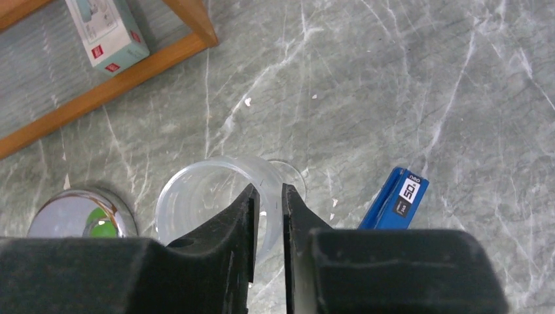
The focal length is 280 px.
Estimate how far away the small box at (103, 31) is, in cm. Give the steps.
Real size ≈ 6.1 cm
Edges: (82, 41), (134, 19)
Apparent size = √((134 - 82)² + (41 - 19)²) = 56 px
Distance from the camera = focal length × real size / apparent size = 280 × 6.1 / 56 = 30.5 cm
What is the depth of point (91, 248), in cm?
3.3
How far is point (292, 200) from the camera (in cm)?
11.4
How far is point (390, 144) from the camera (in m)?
0.292
